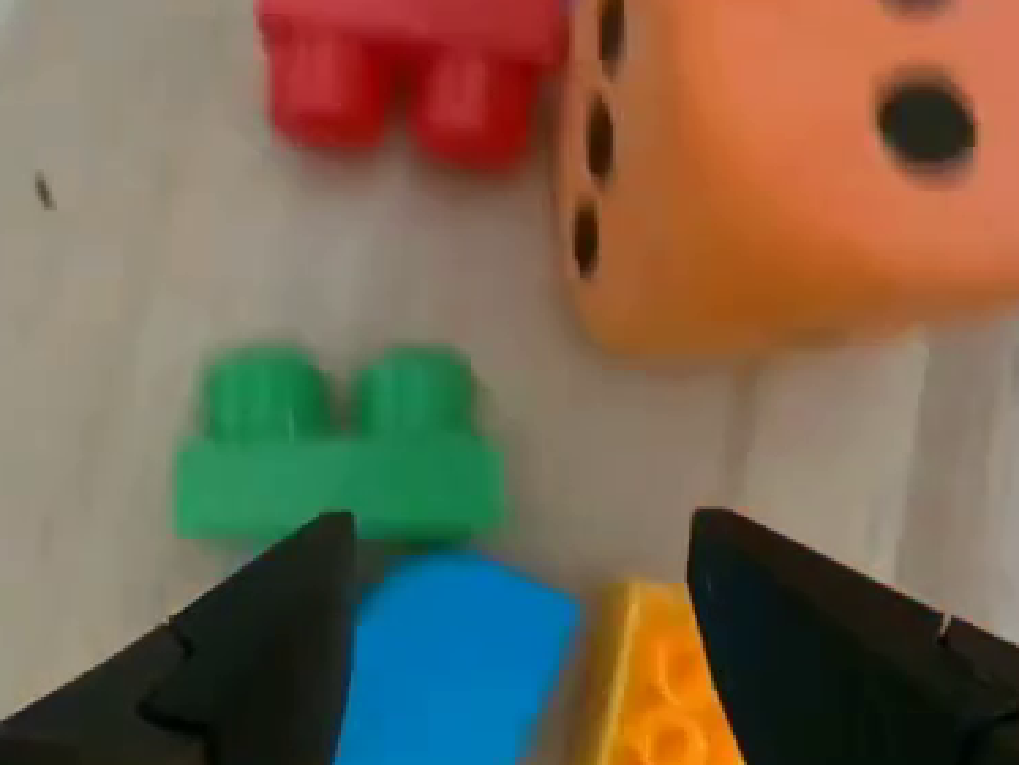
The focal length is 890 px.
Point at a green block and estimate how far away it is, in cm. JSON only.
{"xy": [273, 466], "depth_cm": 16.7}
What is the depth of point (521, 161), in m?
0.215
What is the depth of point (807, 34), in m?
0.136
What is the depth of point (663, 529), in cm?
20.8
